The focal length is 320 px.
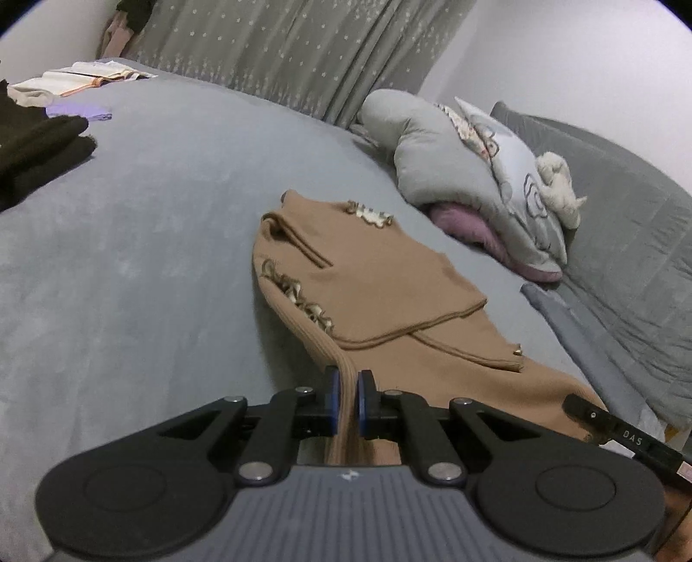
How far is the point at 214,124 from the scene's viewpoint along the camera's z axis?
64.6 centimetres

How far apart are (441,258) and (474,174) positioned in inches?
15.97

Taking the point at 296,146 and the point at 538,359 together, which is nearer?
the point at 538,359

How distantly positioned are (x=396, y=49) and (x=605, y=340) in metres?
2.50

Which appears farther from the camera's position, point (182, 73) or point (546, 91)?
point (182, 73)

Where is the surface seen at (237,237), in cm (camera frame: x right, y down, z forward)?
(-12.5, -7.1, 34.1)

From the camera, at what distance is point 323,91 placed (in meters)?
2.13

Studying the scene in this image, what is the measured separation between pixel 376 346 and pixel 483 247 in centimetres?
67.4

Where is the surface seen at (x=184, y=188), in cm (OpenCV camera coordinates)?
(-21.5, -14.7, 36.4)

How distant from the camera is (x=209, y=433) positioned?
0.07 m

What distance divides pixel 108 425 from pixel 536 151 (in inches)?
67.76

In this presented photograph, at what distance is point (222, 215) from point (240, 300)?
0.482 feet

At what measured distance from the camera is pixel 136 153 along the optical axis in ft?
1.24

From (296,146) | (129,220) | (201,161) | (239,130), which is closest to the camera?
(129,220)

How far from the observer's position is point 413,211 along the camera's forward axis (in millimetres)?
809

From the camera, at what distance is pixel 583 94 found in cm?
106.0

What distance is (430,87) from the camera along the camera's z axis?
2273 millimetres

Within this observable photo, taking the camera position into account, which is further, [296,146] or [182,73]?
[182,73]

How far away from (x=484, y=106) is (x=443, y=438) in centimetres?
239.9

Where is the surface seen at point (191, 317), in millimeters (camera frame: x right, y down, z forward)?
(-123, 13, 230)

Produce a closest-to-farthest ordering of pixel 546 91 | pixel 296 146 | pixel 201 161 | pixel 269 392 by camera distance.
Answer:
pixel 269 392 → pixel 201 161 → pixel 296 146 → pixel 546 91

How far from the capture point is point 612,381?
0.57 m

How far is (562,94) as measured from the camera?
118.0 centimetres
